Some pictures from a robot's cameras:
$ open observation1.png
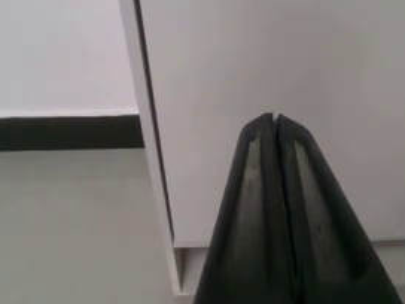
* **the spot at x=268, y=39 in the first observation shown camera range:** 0.29 m
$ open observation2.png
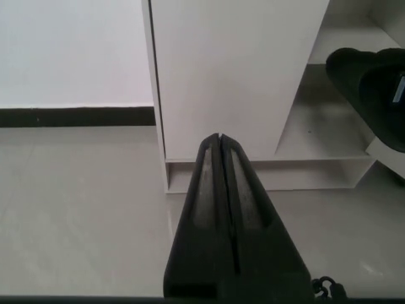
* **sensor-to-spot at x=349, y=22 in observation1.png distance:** 0.28 m
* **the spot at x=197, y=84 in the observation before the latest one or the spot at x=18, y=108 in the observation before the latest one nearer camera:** The spot at x=197, y=84 in the observation before the latest one
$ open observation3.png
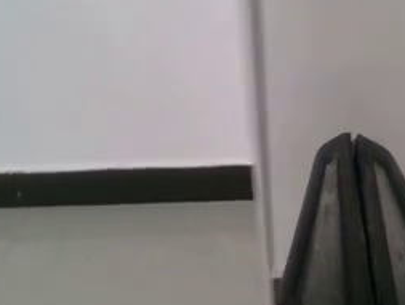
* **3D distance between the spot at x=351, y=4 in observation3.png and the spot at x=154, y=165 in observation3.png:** 0.45 m
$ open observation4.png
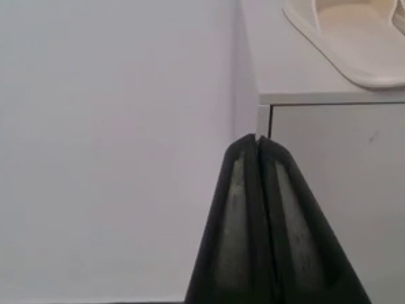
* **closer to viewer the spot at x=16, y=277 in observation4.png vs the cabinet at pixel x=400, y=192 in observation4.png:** The cabinet at pixel x=400, y=192 in observation4.png
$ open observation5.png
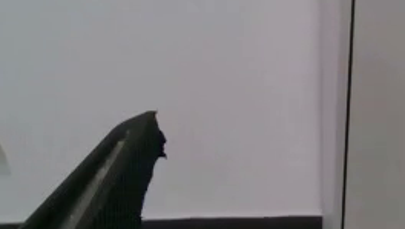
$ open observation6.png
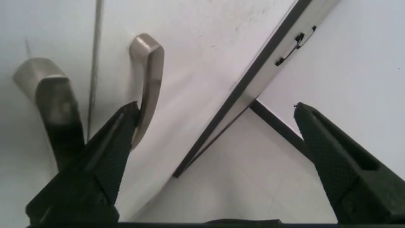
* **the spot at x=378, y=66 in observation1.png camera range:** 0.30 m
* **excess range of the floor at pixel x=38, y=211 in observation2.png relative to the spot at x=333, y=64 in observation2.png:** 0.20 m
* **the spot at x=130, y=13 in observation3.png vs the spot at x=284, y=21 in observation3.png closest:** The spot at x=284, y=21 in observation3.png
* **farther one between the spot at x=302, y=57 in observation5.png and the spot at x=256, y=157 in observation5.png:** The spot at x=256, y=157 in observation5.png
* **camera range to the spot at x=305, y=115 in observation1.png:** 0.33 m
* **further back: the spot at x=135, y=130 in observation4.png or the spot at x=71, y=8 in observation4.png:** The spot at x=135, y=130 in observation4.png
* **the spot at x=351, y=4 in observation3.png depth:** 0.33 m
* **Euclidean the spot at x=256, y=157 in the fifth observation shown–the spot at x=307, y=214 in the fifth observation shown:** 0.15 m
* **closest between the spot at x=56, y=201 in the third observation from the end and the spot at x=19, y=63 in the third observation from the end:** The spot at x=19, y=63 in the third observation from the end
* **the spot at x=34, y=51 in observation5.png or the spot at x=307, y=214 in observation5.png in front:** The spot at x=34, y=51 in observation5.png
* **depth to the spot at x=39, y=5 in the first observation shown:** 0.53 m
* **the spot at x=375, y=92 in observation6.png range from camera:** 0.93 m
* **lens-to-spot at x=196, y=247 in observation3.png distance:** 0.70 m
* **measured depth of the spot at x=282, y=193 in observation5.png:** 0.78 m
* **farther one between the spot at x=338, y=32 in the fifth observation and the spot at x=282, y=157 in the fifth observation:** The spot at x=282, y=157 in the fifth observation
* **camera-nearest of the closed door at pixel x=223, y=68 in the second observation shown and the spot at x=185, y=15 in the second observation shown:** The spot at x=185, y=15 in the second observation shown
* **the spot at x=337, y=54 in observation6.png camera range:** 0.93 m
